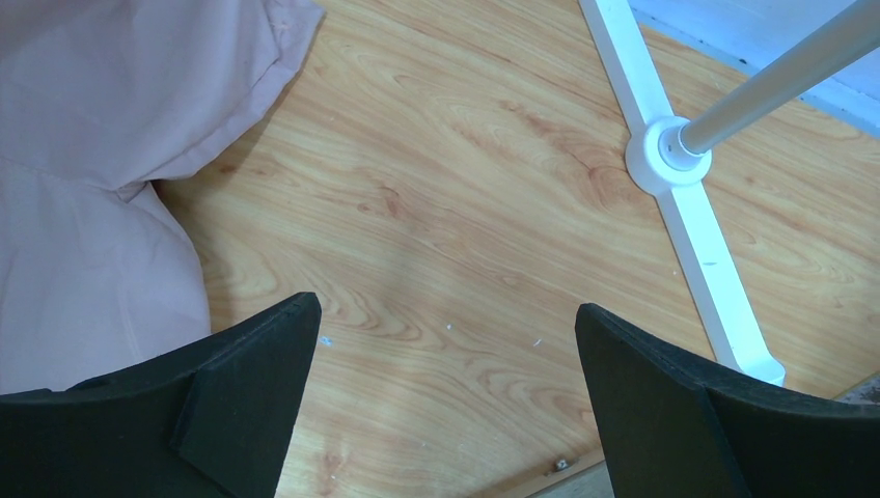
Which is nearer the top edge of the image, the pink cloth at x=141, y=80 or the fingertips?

the pink cloth at x=141, y=80

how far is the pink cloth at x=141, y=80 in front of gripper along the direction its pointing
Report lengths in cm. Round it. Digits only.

17

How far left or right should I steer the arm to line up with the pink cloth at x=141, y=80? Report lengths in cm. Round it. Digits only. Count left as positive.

19

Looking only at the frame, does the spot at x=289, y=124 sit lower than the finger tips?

no

